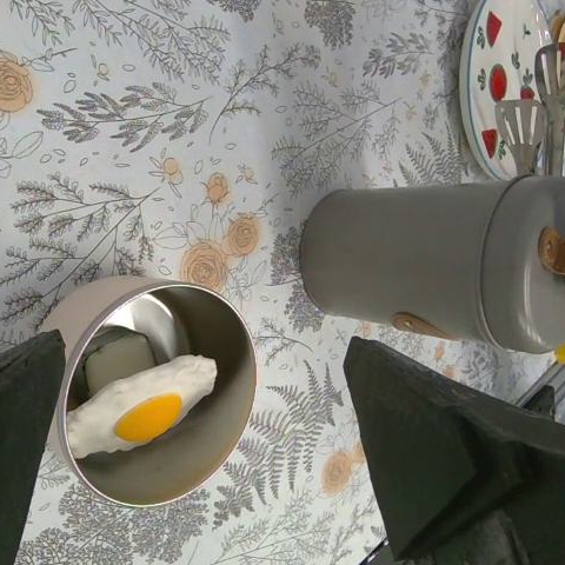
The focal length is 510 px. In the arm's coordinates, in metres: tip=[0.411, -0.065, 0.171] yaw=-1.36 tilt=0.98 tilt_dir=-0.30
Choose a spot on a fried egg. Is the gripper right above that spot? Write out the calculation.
Fried egg: pixel (140, 403)
Where the gripper would land: (36, 307)
Gap right in the picture ≈ 0.036 m
Gap up in the picture ≈ -0.047 m
Picture right, in the arm's axes = (cos(yaw), sin(yaw)) = (cos(-1.36), sin(-1.36)) = (0.209, -0.978)
Picture up, in the arm's axes = (-sin(yaw), cos(yaw)) = (0.978, 0.209)
Move = gap right × picture right + gap up × picture up = 0.036 × (0.209, -0.978) + (-0.047) × (0.978, 0.209) = (-0.038, -0.045) m
New position = tip + move = (0.411, -0.065) + (-0.038, -0.045) = (0.373, -0.110) m
Length of the move = √((-0.038)² + (-0.045)²) = 0.059 m
Lined up (within 0.02 m)? 0.059 ≥ 0.02, so no
